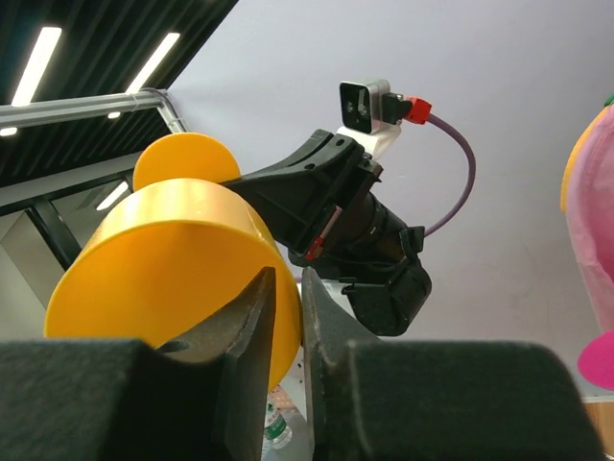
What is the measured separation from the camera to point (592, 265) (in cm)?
34.2

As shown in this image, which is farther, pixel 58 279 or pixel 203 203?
pixel 58 279

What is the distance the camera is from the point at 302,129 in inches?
30.01

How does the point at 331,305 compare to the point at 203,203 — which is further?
the point at 203,203

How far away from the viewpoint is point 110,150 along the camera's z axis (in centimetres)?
400.4

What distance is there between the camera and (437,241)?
0.714 m

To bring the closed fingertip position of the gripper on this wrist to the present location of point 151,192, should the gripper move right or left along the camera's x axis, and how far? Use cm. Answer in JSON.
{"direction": "left", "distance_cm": 5.3}

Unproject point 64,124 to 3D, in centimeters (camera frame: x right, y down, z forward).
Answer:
(-201.1, -86.9, 310.1)

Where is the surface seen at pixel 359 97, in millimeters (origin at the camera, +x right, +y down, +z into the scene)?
(46, -110, 313)

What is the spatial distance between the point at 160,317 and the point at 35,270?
4598 mm

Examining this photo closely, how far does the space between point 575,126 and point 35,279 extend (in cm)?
471.6

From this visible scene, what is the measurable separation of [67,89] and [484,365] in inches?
128.05

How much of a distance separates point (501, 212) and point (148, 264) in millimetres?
630

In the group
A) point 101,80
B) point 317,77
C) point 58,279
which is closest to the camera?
point 317,77

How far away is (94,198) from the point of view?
4.108 metres

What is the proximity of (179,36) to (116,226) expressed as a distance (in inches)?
124.38

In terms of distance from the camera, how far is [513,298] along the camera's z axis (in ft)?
2.239

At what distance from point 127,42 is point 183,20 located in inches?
17.00

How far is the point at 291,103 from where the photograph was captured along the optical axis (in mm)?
752

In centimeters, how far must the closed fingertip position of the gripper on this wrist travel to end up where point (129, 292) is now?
6.4

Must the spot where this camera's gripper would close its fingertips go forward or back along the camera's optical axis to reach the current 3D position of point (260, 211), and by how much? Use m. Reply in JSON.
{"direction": "forward", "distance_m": 0.129}

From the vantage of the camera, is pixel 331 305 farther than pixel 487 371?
Yes

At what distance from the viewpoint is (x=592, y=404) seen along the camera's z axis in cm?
60.8

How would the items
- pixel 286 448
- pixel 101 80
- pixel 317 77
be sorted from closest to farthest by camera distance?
1. pixel 317 77
2. pixel 286 448
3. pixel 101 80

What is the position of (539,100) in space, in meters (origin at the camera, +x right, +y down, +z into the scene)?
(0.349, -0.189, 0.547)

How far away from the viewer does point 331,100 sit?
2.321 feet

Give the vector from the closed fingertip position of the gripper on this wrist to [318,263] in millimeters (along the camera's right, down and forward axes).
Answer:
(23, 20, 262)
